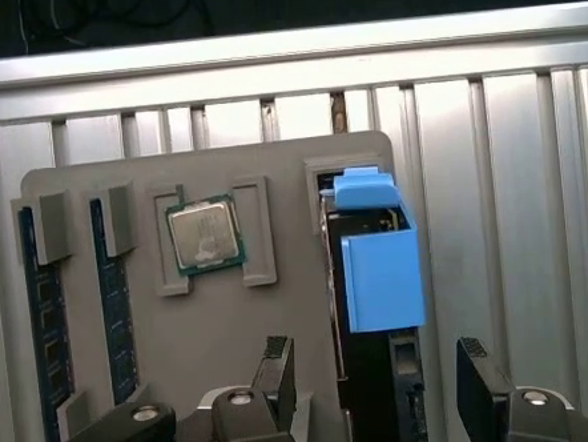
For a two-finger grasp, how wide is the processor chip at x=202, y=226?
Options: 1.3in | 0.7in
1.3in
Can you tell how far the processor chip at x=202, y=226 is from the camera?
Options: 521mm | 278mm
278mm
